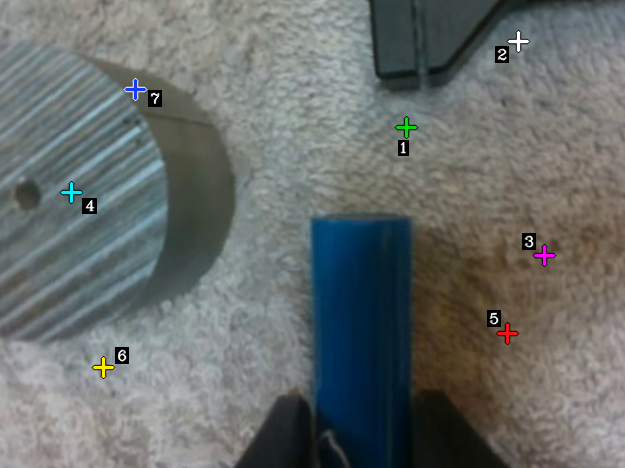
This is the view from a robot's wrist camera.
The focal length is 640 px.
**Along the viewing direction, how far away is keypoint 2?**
The camera is separated from keypoint 2 by 11.5 cm.

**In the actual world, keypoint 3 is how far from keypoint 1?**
From keypoint 3 to keypoint 1 it is 3.5 cm.

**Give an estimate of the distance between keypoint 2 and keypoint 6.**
In the real scene, keypoint 2 and keypoint 6 are separated by 10.4 cm, point to point.

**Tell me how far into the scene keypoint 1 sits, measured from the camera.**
From the viewpoint of this photo, keypoint 1 is 12.0 cm away.

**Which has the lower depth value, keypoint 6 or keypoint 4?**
Looking at keypoint 6 and keypoint 4, the camera sits closer to keypoint 4.

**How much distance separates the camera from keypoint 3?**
From the look of it, keypoint 3 is 11.7 cm from the camera.

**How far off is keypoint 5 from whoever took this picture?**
Keypoint 5 lies at roughly 11.9 cm from the camera.

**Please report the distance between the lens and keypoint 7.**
Keypoint 7 has a depth from the camera of 10.6 cm.

